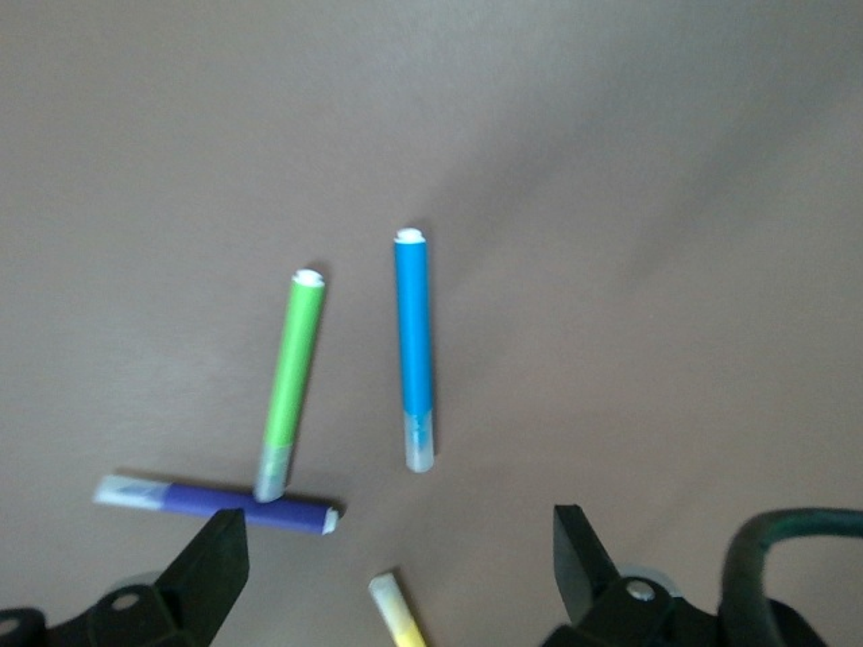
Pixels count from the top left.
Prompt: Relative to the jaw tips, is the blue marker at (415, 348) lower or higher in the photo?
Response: Higher.

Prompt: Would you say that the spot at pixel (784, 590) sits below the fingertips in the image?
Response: Yes.

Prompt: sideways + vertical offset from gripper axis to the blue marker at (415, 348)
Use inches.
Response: Right by 0.1 in, up by 1.4 in.

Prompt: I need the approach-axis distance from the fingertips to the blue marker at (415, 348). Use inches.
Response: Approximately 4.4 in.

